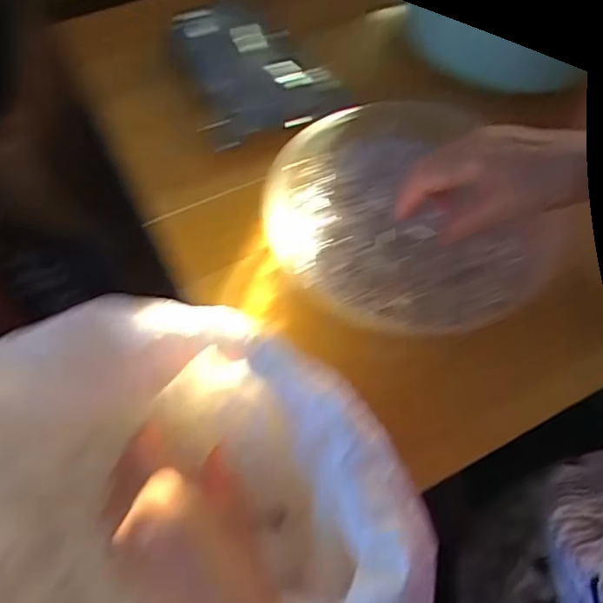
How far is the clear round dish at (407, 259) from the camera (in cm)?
47.3
